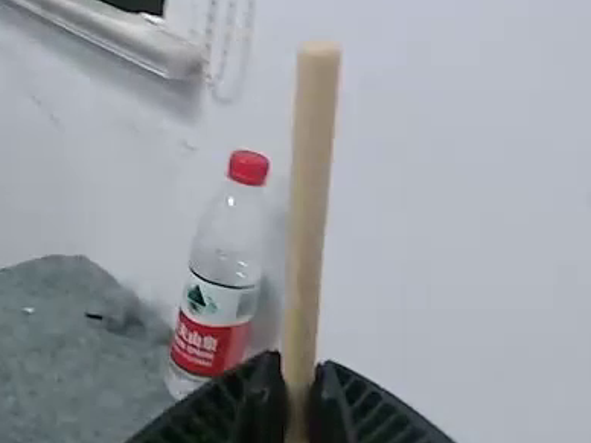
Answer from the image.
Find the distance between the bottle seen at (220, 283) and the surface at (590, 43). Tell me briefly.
~33.7 centimetres
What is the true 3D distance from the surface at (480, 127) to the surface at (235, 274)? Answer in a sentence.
My estimate is 23.4 centimetres.
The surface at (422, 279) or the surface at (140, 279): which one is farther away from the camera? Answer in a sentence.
The surface at (140, 279) is farther.
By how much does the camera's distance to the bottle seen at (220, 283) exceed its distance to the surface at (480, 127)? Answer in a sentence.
The gap is 7.7 centimetres.
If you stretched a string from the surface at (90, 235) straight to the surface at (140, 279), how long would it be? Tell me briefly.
roughly 9.5 centimetres
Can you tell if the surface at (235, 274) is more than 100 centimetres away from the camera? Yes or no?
no
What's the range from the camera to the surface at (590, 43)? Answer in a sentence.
The depth is 45.5 centimetres.
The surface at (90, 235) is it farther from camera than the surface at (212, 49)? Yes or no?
yes
